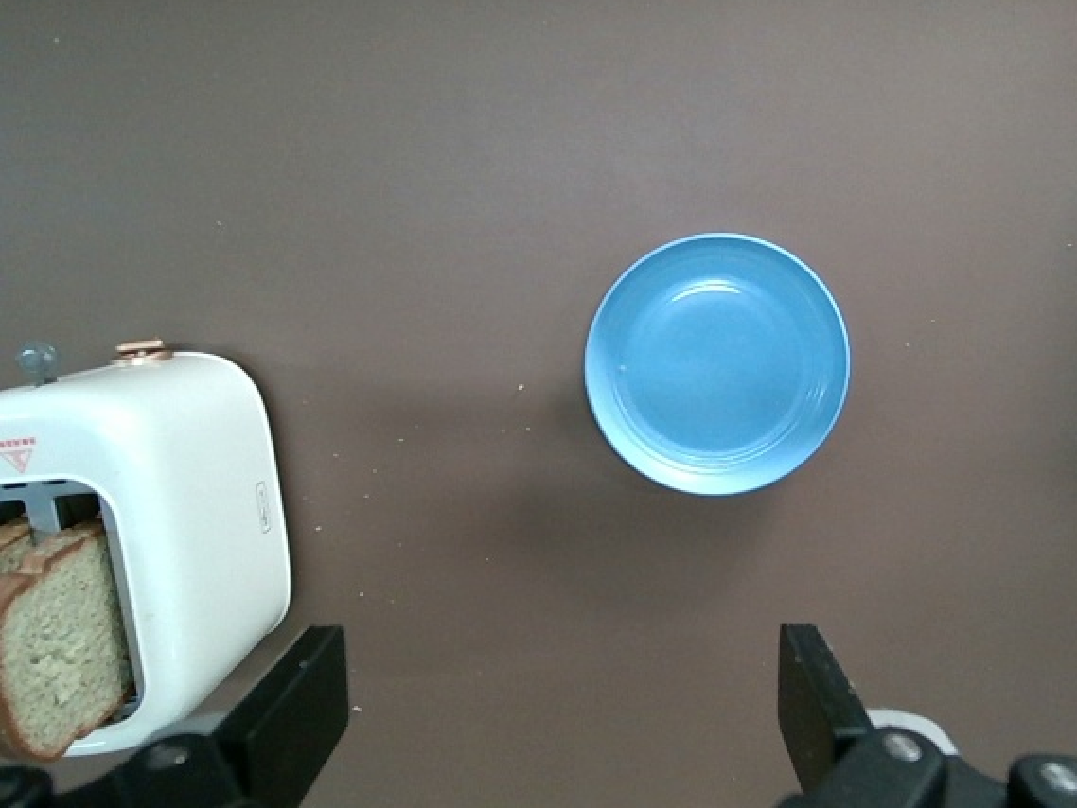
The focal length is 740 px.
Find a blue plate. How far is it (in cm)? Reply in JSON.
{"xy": [714, 366], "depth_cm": 56.8}
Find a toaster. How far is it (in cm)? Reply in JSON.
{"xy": [163, 526], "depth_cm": 42.6}
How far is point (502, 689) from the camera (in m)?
0.61
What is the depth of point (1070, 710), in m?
0.62
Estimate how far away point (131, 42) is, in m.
0.53
